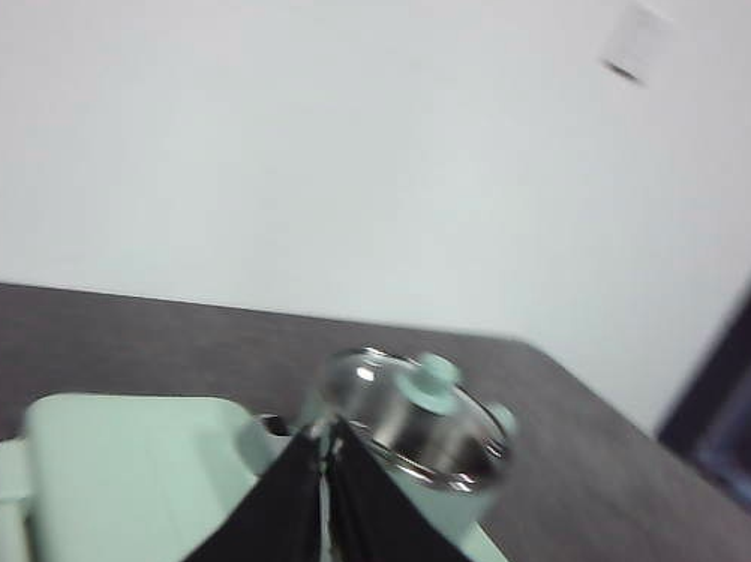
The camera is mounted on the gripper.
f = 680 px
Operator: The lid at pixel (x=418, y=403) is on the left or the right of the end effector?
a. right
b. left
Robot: a
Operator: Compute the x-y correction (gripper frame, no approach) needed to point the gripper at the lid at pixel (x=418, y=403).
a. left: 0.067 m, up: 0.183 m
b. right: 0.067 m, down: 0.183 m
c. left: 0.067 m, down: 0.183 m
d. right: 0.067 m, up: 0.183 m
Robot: b
